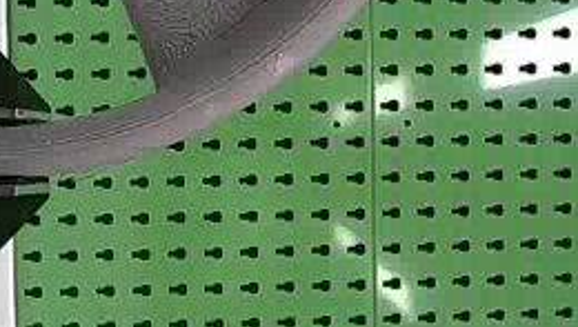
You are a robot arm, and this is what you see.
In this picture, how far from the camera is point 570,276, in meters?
0.683 m
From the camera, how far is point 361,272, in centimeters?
68.1 cm
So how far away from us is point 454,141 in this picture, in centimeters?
67.4 cm
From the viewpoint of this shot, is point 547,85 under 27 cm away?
no
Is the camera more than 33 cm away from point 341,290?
yes
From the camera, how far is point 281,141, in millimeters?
685 mm
